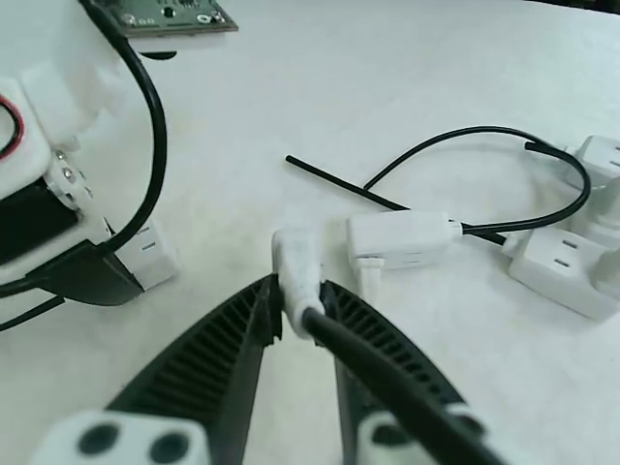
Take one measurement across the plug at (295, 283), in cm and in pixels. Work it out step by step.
True size ≈ 1.2 cm
Opposite edges: (279, 284), (320, 283)
Size in the image = √((320 - 279)² + (284 - 283)²) = 41 px
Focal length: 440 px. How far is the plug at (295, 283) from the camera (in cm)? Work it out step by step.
Distance from the camera = focal length × true size / size in the image = 440 × 1.2 / 41 = 12.9 cm
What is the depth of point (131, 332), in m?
0.223
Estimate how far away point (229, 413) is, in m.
0.084
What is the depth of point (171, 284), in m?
0.236
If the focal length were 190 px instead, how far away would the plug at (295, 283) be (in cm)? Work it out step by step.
Distance from the camera = focal length × true size / size in the image = 190 × 1.2 / 41 = 5.6 cm
